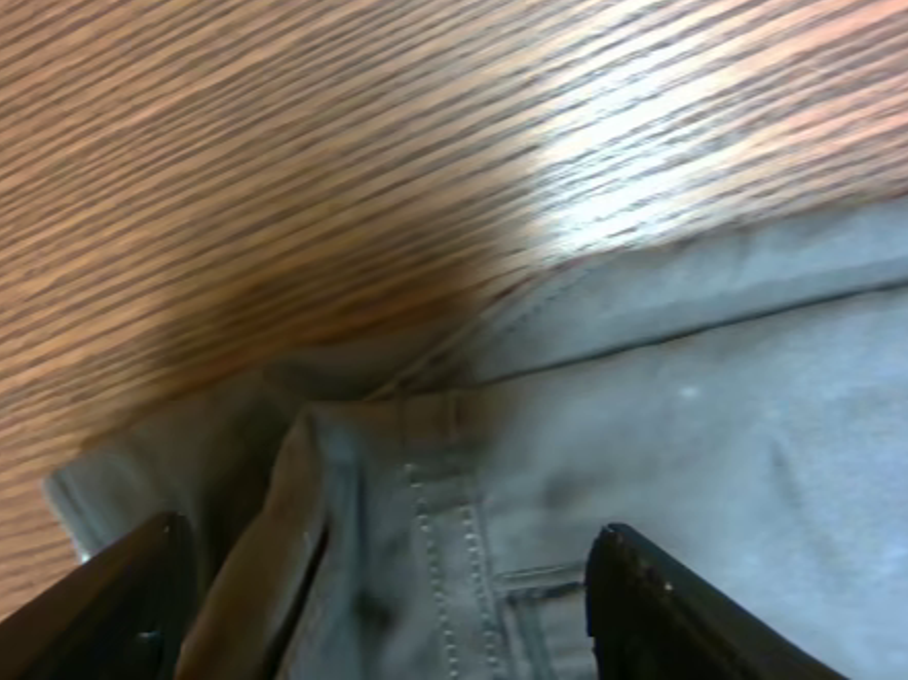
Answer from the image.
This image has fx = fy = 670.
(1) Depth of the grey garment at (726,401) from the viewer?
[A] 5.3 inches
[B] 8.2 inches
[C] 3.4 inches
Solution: [A] 5.3 inches
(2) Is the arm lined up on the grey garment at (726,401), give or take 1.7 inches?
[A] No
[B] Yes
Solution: [A] No
